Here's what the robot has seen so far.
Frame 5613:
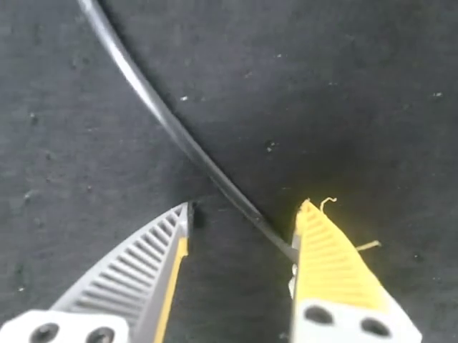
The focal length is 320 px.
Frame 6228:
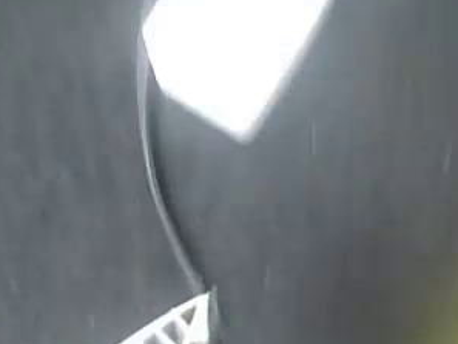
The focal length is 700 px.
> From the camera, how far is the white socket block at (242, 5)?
It's about 0.169m away.
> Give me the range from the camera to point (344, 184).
It's roughly 0.179m from the lens.
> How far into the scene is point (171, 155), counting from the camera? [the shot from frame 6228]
The camera is 0.183m from point (171, 155).
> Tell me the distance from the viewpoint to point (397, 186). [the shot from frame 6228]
Depth: 0.179m.
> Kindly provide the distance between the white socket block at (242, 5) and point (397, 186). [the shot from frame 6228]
It's about 0.059m.
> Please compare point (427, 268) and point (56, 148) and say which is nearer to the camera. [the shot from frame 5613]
Point (56, 148) is nearer the lens.
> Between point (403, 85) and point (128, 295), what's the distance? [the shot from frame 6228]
Approximately 0.089m.
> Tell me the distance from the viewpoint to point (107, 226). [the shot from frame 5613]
Roughly 0.111m.
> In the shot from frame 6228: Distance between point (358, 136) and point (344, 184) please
It's about 0.013m.
